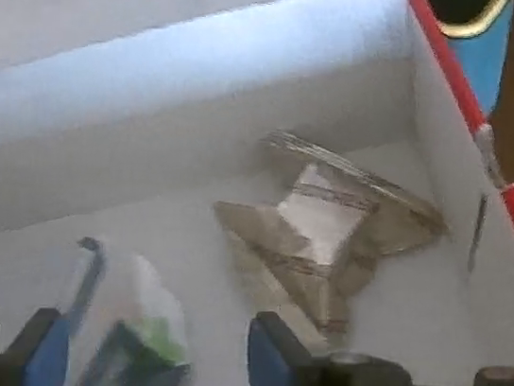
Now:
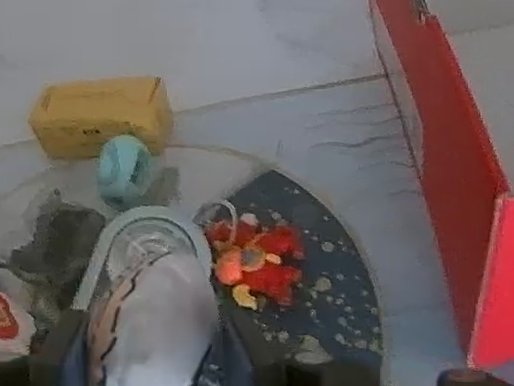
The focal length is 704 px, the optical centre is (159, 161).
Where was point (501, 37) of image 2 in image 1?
[66, 230]
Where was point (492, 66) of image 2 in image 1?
[44, 268]
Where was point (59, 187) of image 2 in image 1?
out of view
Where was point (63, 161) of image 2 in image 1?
out of view
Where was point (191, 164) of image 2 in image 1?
out of view
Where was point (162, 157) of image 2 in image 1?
out of view
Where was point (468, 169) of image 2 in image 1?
out of view
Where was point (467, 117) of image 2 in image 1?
out of view
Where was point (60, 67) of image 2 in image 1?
out of view
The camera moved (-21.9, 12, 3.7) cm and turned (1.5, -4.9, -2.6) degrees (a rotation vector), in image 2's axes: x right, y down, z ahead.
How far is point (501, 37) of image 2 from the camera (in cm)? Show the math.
Match in image 1: (66, 230)
Lens distortion: too large to triangulate
Estimated depth ≈ 36.8 cm
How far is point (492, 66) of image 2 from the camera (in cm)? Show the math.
Match in image 1: (44, 268)
Lens distortion: too large to triangulate
Estimated depth ≈ 35.6 cm
